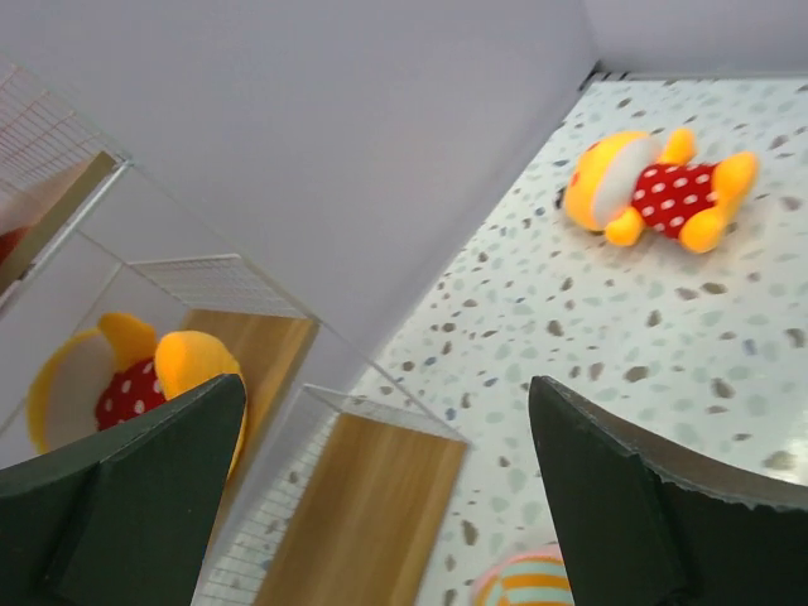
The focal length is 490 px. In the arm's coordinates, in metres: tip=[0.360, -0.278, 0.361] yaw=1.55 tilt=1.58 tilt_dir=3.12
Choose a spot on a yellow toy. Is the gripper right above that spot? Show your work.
Yellow toy: pixel (128, 380)
Going straight down, the gripper lands at: (637, 601)
Error right in the picture ≈ -0.211 m
Error up in the picture ≈ 0.091 m
Picture right, in the arm's axes = (cos(yaw), sin(yaw)) = (cos(1.55), sin(1.55)) = (0.021, 1.000)
Picture up, in the arm's axes = (-sin(yaw), cos(yaw)) = (-1.000, 0.021)
Move = error right · picture right + error up · picture up = -0.211 · (0.021, 1.000) + 0.091 · (-1.000, 0.021) = (-0.095, -0.209) m
Goal = tip + move = (0.360, -0.278) + (-0.095, -0.209) = (0.265, -0.487) m
Distance to move = √((-0.095)² + (-0.209)²) = 0.230 m
Lined up (within 0.02 m)? 0.230 ≥ 0.02, so no
